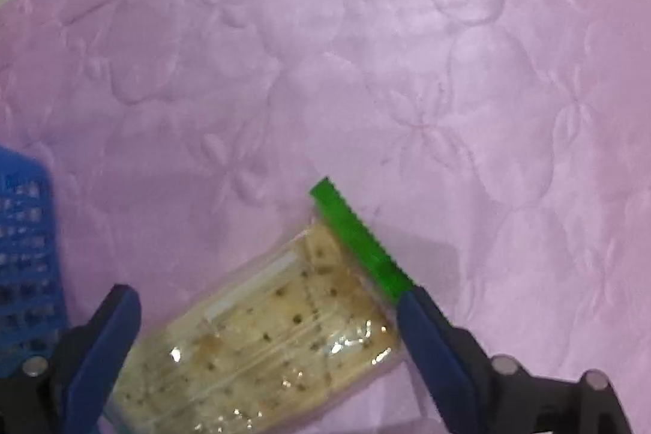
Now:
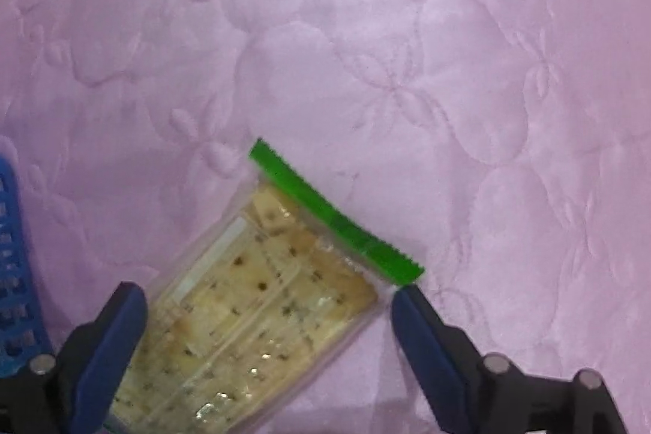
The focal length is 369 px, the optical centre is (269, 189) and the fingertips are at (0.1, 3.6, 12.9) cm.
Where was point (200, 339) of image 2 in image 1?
[225, 356]
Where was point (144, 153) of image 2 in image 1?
[176, 173]
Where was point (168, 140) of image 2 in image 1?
[200, 164]
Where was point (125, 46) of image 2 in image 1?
[162, 66]
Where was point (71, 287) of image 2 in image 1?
[98, 292]
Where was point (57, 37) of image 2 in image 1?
[97, 52]
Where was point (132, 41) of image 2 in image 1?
[169, 61]
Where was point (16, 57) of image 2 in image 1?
[57, 67]
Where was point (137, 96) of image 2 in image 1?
[172, 117]
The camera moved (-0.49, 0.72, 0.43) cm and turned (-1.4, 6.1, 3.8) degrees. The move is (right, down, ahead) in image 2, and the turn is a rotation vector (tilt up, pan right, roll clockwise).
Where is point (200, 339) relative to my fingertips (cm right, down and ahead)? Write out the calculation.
In image 1: (225, 356)
Lens distortion: too large to triangulate
Depth by eye ≈ 12.4 cm
Right of the camera ≈ -2.5 cm
Down from the camera ≈ 5.4 cm
Offset = (right, down, depth) - fingertips = (-2.5, 5.4, 12.4) - (0.1, 3.6, 12.9) = (-2.6, 1.8, -0.5) cm
Is that point where the fingertips would close? maybe
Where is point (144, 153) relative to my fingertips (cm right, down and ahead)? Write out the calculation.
In image 1: (176, 173)
Lens distortion: too large to triangulate
Depth by eye ≈ 13.6 cm
Right of the camera ≈ -4.8 cm
Down from the camera ≈ -1.4 cm
Offset = (right, down, depth) - fingertips = (-4.8, -1.4, 13.6) - (0.1, 3.6, 12.9) = (-4.9, -5.0, 0.7) cm
Is that point where the fingertips would close? no
